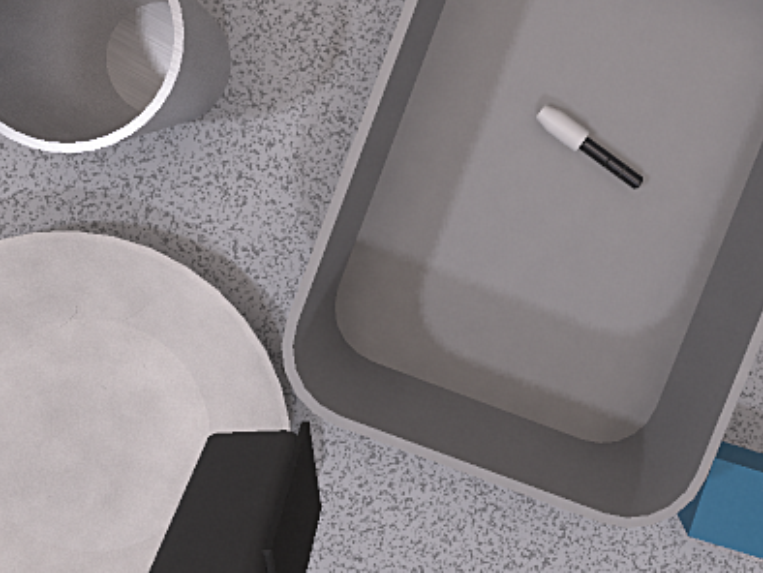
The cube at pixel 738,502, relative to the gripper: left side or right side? right
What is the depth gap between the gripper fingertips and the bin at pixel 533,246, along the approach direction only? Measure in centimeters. 28.0 centimeters
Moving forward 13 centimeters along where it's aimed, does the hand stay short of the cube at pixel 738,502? yes
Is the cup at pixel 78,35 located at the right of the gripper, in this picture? no
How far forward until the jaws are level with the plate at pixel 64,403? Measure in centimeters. 25.7 centimeters
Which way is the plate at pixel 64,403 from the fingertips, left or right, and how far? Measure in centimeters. left 19.5 centimeters
